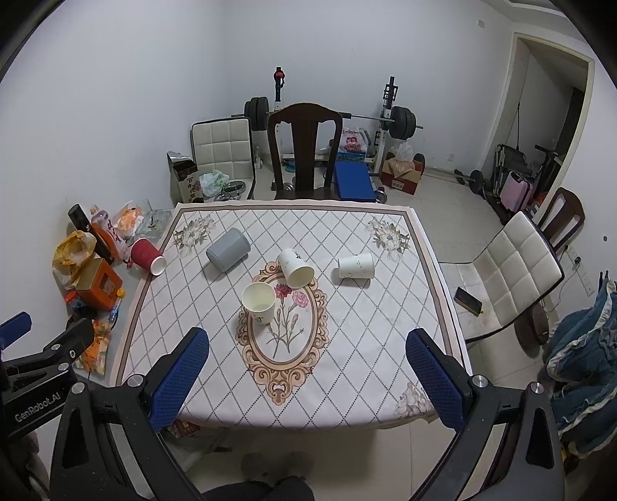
How far is the spot at pixel [467, 236] from me, looking through this camera? Answer in a sentence.
Answer:
I'd estimate 1897 millimetres.
Give me the range from the camera to the spot at pixel [202, 259]. Tell me briefly.
Answer:
Looks like 674 millimetres.
Is it more than 1000 millimetres from the camera to the spot at pixel [420, 268]?
Answer:
no
Does the spot at pixel [482, 320] or the spot at pixel [182, 260] sit farther from the camera? Answer in a sentence.
Answer:
I think the spot at pixel [482, 320].
does the spot at pixel [309, 92] exceed 1000 millimetres in distance from the camera
Answer:
yes
Tell me how far into the scene the spot at pixel [394, 96] sits, measured from the camera. Tell me briefly.
Answer:
Close to 1693 millimetres.
how far is it the spot at pixel [420, 268] to the spot at pixel [482, 320]
Answer in a sentence.
Answer:
It comes to 580 millimetres.
